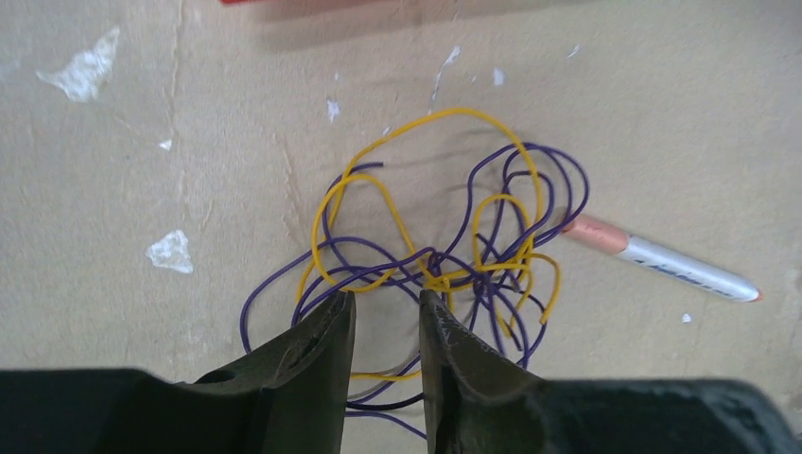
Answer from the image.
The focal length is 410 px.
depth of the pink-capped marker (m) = 0.186
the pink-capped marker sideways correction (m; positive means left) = -0.091
